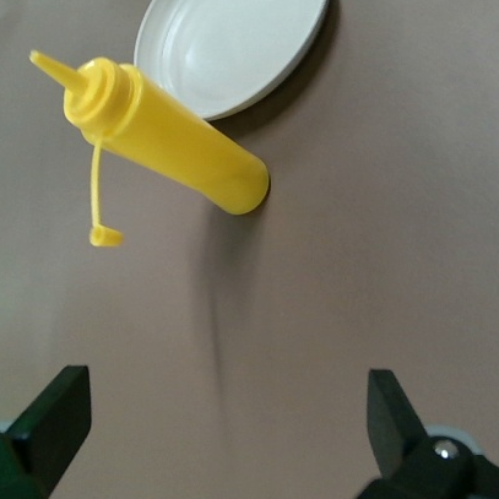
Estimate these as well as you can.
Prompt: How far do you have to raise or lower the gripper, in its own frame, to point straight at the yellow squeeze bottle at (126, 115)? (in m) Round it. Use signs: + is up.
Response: 0.10

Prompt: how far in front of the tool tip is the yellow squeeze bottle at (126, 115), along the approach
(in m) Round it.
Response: 0.07

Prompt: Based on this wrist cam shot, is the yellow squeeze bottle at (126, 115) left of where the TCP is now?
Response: Yes.

